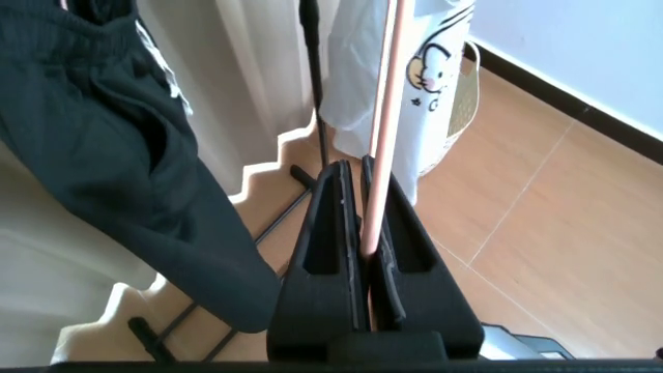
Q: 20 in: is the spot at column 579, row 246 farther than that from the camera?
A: Yep
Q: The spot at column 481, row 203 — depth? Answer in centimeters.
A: That's 125.1 cm.
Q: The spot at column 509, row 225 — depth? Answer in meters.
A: The spot at column 509, row 225 sits about 1.203 m away.
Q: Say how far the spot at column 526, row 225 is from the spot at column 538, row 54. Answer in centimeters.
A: 70.3 cm
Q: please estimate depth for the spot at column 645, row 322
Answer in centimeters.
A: Depth: 102.6 cm.
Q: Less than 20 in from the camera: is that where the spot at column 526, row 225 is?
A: Nope
